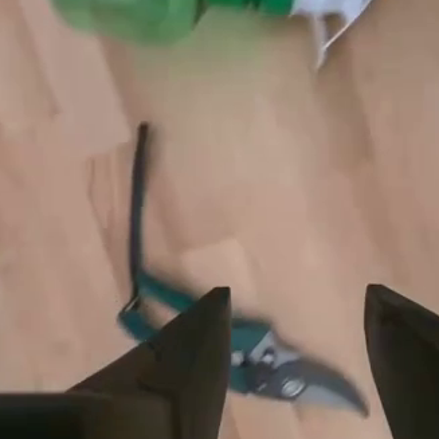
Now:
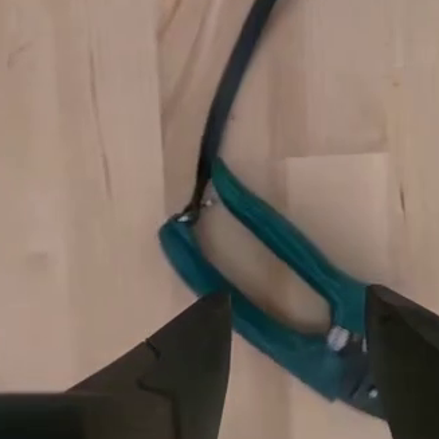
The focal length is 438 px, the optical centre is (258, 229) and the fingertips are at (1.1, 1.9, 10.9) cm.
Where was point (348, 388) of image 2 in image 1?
[251, 385]
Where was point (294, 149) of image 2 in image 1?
[182, 247]
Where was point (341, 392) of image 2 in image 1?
[250, 388]
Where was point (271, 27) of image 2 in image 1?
[149, 176]
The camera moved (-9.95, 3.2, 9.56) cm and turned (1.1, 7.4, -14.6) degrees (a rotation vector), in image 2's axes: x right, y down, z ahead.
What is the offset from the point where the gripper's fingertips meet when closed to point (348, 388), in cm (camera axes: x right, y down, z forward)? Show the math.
Match in image 1: (251, 385)
Lens distortion: small
Without the rotation = (251, 385) rotated by (-1.1, -7.4, 14.6) degrees = (153, 383)
Parallax in x = 153 - 348 = -195 px
Pixels from centre = 153 - 258 = -105 px
Depth = (focal length · move right - pixels from centre · move ahead) / parallax = (438 · (-9.95) - (-105) · 9.56) / (-195) = (-4358.1 - (-1003.8)) / (-195) = -3354.3 / (-195) = 17.2 cm
Right of the camera = (x - centre x) · depth / focal length = (348 - 258) · 17.2 / 438 = 3.5 cm
Down from the camera = (y - centre y) · depth / focal length = (388 - 229) · 17.2 / 438 = 6.2 cm
From the fingertips = (right, down, depth) - fingertips = (3.5, 6.2, 17.2) - (1.1, 1.9, 10.9) = (2.4, 4.3, 6.3) cm
Between the fingers? no
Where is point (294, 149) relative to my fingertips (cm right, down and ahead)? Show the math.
Match in image 1: (182, 247)
Lens distortion: small
Without the rotation = (182, 247) rotated by (-1.1, -7.4, 14.6) degrees = (119, 228)
Parallax in x = 119 - 294 = -175 px
Pixels from centre = 119 - 258 = -139 px
Depth = (focal length · move right - pixels from centre · move ahead) / parallax = (438 · (-9.95) - (-139) · 9.56) / (-175) = (-4358.1 - (-1328.84)) / (-175) = -3029.26 / (-175) = 17.3 cm
Right of the camera = (x - centre x) · depth / focal length = (294 - 258) · 17.3 / 438 = 1.4 cm
Down from the camera = (y - centre y) · depth / focal length = (149 - 229) · 17.3 / 438 = -3.2 cm
From the fingertips = (right, down, depth) - fingertips = (1.4, -3.2, 17.3) - (1.1, 1.9, 10.9) = (0.3, -5.1, 6.4) cm
Between the fingers? no
